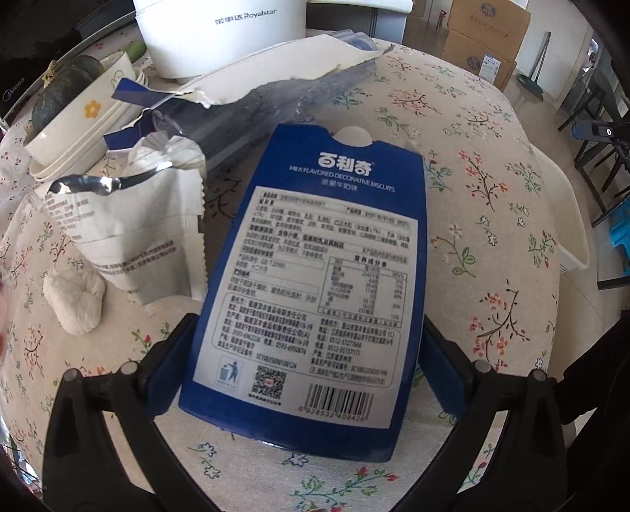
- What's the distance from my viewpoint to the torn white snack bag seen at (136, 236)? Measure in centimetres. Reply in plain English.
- 8.2 cm from the camera.
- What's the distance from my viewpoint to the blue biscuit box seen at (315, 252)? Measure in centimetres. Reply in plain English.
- 9.7 cm from the camera.
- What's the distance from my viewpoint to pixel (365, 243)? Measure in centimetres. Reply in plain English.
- 9.8 cm from the camera.
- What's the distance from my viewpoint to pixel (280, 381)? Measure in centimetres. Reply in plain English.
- 7.6 cm from the camera.
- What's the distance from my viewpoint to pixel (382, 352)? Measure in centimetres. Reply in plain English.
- 8.0 cm from the camera.
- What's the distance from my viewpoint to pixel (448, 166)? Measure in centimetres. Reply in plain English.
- 15.3 cm from the camera.
